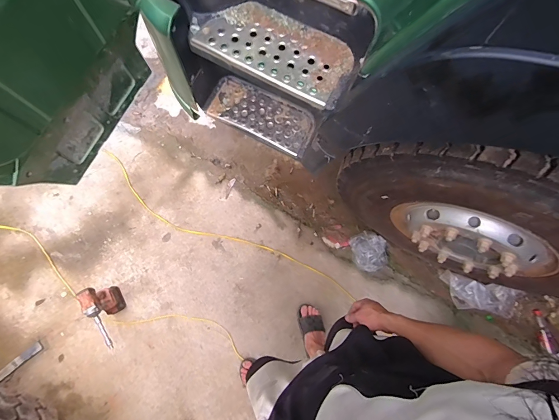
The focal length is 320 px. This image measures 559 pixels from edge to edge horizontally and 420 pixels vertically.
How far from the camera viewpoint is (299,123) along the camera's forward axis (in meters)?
1.250

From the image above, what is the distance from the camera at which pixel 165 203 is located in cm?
171.8

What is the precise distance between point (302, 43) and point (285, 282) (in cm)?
110.7

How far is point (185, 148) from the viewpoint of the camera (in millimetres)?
1910

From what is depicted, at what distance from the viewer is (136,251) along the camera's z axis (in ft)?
5.264

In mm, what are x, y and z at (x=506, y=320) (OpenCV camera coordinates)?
(1316, 642, 1843)

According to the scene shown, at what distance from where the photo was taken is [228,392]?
147.1cm

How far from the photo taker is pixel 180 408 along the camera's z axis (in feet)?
4.785

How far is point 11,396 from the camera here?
1.049 metres

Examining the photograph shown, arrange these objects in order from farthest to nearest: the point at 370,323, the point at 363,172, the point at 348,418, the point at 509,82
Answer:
the point at 363,172
the point at 370,323
the point at 509,82
the point at 348,418

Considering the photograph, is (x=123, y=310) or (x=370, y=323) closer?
(x=370, y=323)

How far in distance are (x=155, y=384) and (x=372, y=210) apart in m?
1.282

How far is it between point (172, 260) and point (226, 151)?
0.716m

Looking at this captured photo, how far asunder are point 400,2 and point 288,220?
1.241m

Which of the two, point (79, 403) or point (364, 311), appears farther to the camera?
point (79, 403)

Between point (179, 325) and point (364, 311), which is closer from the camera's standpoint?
point (364, 311)

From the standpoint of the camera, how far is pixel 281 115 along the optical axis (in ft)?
4.118

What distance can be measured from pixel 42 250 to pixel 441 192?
1.815 m

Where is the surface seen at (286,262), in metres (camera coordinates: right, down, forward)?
(0.034, 0.275, 1.669)

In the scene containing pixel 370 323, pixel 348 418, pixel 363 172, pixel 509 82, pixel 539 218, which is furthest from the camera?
pixel 363 172

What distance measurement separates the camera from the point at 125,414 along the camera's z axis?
145.4 cm

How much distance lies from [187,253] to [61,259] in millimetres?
613

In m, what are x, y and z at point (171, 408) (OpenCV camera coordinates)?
(-0.497, 0.915, 1.462)
